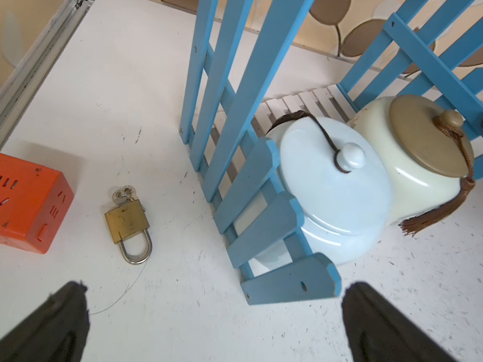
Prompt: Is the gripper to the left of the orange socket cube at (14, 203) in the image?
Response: No.

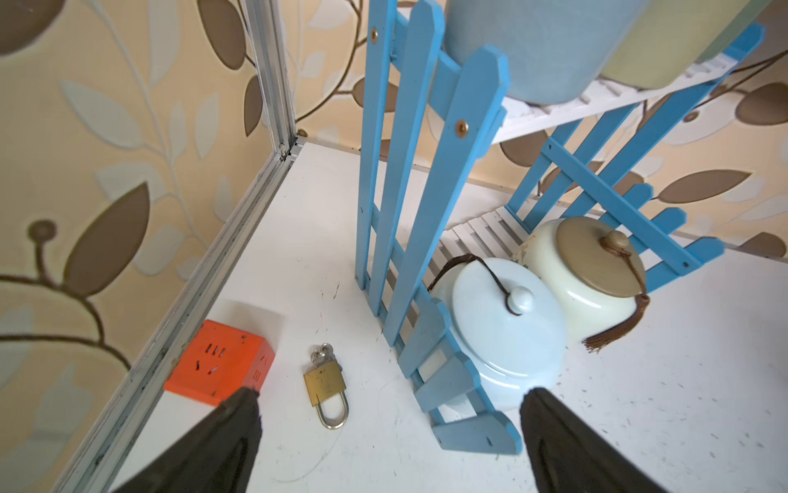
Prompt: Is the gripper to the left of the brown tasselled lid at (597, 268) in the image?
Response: Yes.

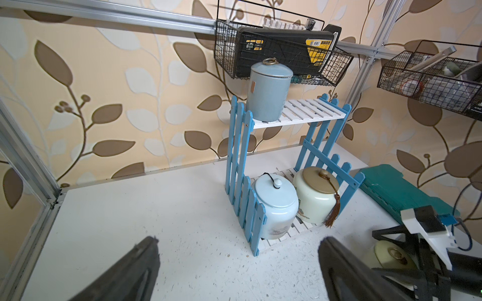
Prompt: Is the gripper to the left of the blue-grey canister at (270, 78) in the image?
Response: Yes.

